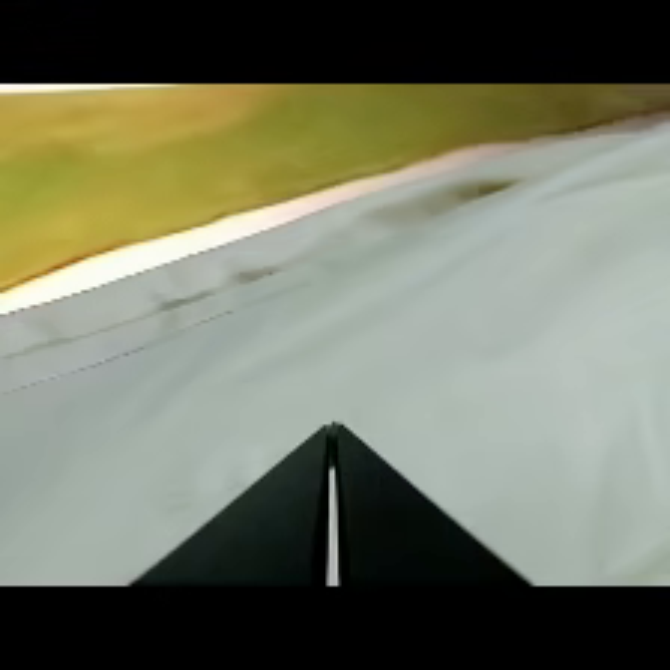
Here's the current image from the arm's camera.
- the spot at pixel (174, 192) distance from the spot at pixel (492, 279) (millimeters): 176
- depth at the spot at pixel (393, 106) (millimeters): 355
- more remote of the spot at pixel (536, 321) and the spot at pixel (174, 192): spot at pixel (536, 321)
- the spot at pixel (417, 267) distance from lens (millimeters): 369
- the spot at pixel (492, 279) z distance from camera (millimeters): 388
